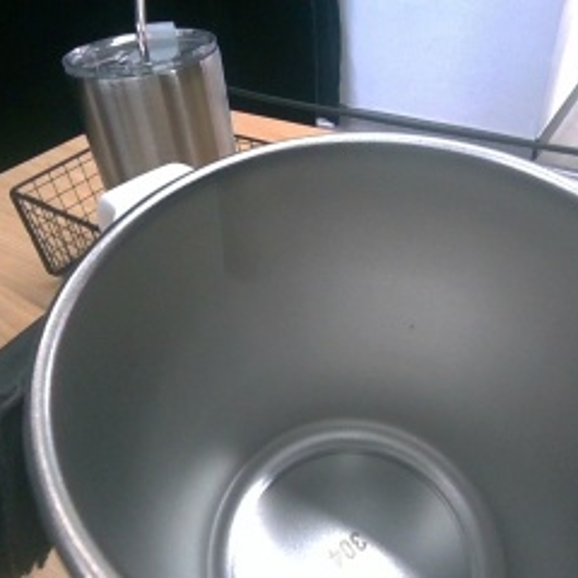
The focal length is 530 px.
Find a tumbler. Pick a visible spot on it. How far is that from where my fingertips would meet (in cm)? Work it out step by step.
Where the fingertips would meet: pixel (351, 318), depth ≈ 11.2 cm
Tumbler: pixel (150, 102), depth ≈ 27.5 cm
Ahead = object depth − fingertip depth = 27.5 − 11.2 = 16.3 cm
Right of the fingertips ≈ -9.3 cm
Down from the fingertips ≈ -10.4 cm
Distance = √(ahead² + right² + down²) = √(16.3² + (-9.3)² + (-10.4)²) = 21.5 cm
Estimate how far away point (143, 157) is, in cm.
29.4
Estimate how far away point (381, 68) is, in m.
1.923
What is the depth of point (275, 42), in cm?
153.6
